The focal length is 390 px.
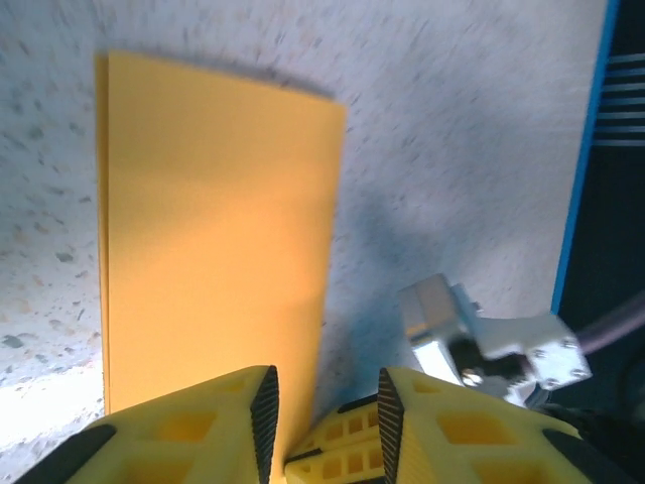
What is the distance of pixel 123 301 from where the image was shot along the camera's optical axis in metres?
0.129

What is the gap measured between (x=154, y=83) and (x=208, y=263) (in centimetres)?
6.5

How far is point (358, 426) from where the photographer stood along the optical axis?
0.650 ft

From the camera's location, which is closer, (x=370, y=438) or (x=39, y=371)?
(x=39, y=371)

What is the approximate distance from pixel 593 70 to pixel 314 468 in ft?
1.782

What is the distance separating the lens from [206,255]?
148 millimetres

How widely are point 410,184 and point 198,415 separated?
19.4 cm

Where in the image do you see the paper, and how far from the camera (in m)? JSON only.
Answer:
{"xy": [212, 221], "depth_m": 0.147}

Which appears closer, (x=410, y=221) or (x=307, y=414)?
(x=307, y=414)

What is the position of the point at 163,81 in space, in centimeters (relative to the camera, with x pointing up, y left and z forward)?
(5.1, 5.1, 12.5)

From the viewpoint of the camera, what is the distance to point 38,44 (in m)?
0.101

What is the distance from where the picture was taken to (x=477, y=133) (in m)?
0.286

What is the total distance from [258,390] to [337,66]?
0.489 ft

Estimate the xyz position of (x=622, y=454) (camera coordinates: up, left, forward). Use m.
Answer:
(-0.093, -0.131, 0.170)

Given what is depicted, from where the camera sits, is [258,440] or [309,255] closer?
[258,440]

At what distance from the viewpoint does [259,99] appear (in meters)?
0.151

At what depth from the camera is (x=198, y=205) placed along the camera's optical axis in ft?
0.464

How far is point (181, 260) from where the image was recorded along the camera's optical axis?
0.141 meters
